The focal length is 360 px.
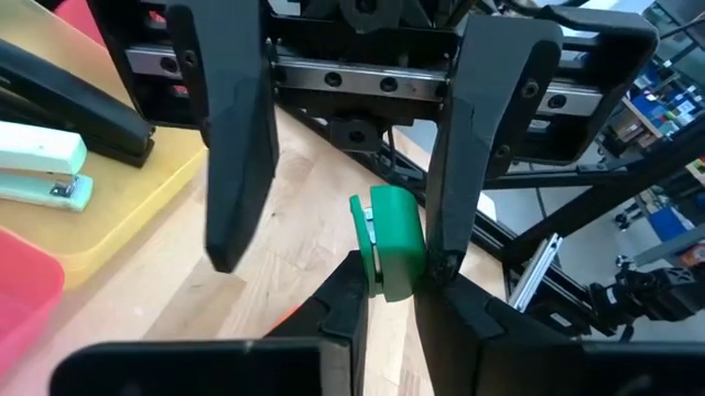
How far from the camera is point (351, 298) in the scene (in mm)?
74

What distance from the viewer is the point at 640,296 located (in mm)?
627

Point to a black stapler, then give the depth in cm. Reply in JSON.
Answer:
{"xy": [77, 105], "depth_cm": 29.9}

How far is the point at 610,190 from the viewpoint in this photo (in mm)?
503

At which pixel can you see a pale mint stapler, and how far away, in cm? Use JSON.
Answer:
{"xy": [39, 165], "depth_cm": 25.3}

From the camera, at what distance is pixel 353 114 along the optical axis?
134 mm

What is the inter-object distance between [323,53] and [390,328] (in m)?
0.345

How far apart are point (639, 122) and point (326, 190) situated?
541.1 cm

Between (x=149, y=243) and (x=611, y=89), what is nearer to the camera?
(x=611, y=89)

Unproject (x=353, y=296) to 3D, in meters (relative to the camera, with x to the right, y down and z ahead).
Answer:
(0.000, 0.020, 0.076)

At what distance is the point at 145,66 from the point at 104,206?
23.5 cm

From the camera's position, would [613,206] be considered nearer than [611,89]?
No

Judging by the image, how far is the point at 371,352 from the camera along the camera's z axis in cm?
37.1

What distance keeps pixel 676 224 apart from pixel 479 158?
445.2cm

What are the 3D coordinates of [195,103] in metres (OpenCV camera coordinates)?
(-0.058, -0.035, 0.128)

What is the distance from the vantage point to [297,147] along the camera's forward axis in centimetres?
51.0

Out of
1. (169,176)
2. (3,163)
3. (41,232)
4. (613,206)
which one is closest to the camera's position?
(3,163)

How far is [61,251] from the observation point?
0.894ft

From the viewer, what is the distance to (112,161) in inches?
13.42
